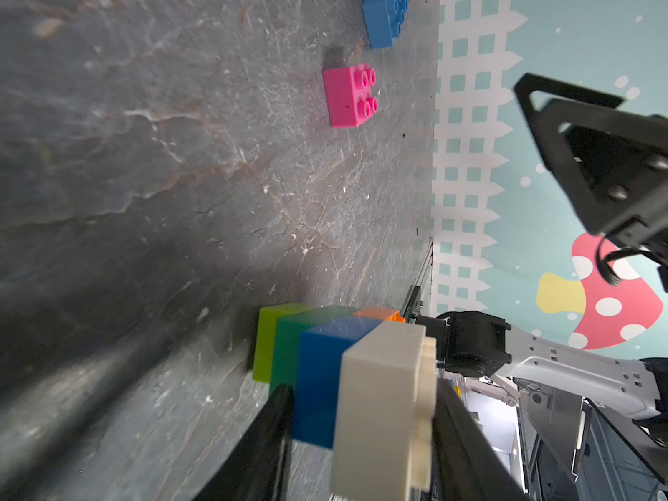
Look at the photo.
Query: Along the approach direction, how far is the square pink studded brick seen at (347, 82) past the fingertips? Round it. Reply in plain English.
Result: Around 13 cm forward.
Query: Calculate the gripper-frame translation, excluding approach, that aligns the gripper with the square pink studded brick seen at (347, 82). Round it. Reply in plain English.
Result: Roughly 1 cm to the left and 9 cm up.
Query: With a tolerance of 4 cm, is the gripper pointed at the blue block seen at (325, 340)? Answer yes or no.
Result: yes
Query: Could you estimate how far the blue block seen at (325, 340) is from the camera? Round it. Reply in plain English.
Result: Roughly 10 cm.
